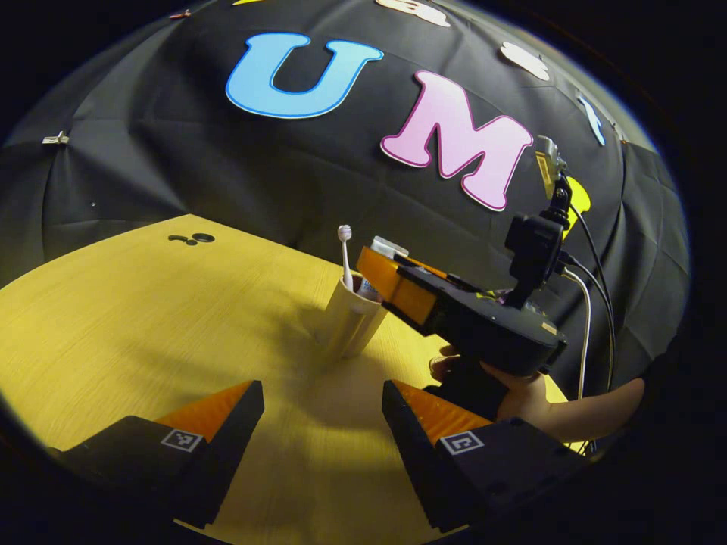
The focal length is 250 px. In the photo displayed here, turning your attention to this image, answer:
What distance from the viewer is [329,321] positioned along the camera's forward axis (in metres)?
0.30

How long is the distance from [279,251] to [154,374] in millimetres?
453

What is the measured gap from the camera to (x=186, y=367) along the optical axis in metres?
0.17

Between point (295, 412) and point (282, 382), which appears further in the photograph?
point (282, 382)

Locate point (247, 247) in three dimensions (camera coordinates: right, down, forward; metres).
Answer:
(-0.261, -0.065, 0.501)

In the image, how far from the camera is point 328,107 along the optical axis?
39.0 cm

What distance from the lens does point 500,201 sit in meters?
0.54

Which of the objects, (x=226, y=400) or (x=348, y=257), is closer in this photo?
(x=226, y=400)

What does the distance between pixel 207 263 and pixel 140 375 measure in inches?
10.98

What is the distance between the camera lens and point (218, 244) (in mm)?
453

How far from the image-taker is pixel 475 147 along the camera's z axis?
0.46 metres

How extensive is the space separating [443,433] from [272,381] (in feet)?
0.62

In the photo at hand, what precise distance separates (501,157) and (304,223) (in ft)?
1.77

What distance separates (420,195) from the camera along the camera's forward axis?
52.4cm

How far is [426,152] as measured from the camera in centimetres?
46.5

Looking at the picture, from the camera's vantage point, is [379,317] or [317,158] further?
[317,158]

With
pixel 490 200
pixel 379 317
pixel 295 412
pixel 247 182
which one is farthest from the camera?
pixel 490 200

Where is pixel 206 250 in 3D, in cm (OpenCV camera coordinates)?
(-31.0, -5.3, 40.7)

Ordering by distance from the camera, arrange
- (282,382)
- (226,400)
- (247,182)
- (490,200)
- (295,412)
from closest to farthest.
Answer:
1. (226,400)
2. (295,412)
3. (282,382)
4. (247,182)
5. (490,200)

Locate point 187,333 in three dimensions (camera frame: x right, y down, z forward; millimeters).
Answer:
(-191, 77, 207)

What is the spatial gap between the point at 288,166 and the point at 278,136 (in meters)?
0.08

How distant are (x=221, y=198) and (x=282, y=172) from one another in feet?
0.58

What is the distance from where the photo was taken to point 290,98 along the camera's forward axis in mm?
366
